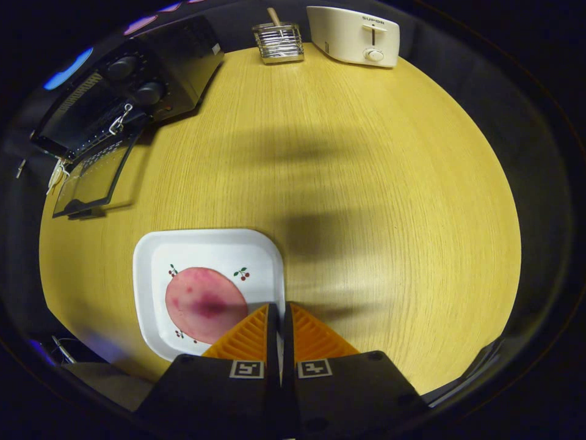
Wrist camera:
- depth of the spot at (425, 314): 5.7 inches
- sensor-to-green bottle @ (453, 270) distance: can't see any green bottle
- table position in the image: (373, 183)
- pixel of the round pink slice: (202, 304)
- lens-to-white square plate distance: 6.7 inches
